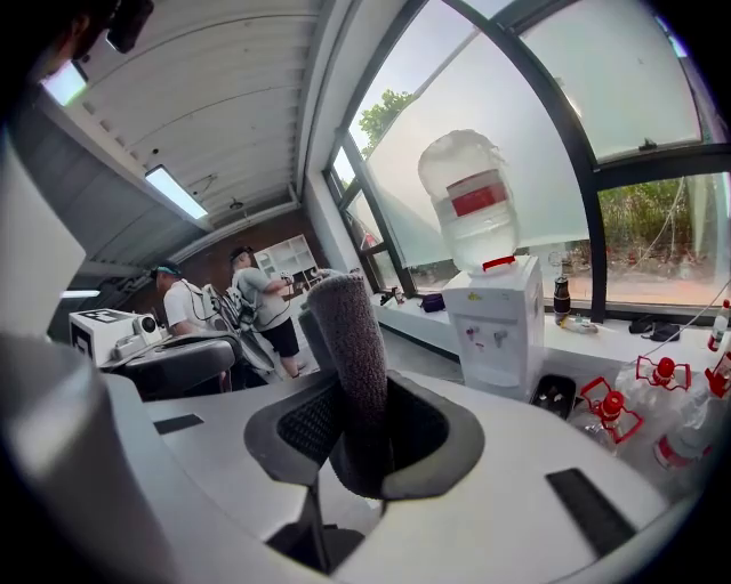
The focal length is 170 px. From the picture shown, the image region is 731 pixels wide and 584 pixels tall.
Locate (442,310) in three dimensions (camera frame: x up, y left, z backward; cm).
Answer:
(-19.0, -65.8, -140.3)

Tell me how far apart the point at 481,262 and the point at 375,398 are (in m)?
0.582

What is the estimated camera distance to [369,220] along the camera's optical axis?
7.199 feet

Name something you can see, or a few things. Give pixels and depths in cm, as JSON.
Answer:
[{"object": "folded dark grey cloth", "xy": [347, 342], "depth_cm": 9.1}]

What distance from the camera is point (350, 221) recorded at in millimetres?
2625

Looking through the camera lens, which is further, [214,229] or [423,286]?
[214,229]

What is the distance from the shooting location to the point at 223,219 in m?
2.579

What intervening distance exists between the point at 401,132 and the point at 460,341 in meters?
1.564

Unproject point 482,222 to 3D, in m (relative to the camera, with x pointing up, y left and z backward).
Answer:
(0.195, -0.345, -0.437)

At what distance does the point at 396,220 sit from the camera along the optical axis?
5.674 ft

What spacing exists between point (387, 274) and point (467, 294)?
1979mm

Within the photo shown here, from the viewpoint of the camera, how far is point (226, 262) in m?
2.691

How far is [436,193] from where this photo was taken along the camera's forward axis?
0.511 meters

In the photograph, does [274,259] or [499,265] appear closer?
[499,265]

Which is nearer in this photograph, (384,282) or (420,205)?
(420,205)

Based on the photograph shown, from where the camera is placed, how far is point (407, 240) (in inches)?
68.54

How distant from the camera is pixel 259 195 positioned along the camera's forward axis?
8.612ft

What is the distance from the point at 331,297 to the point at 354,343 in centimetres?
2.8
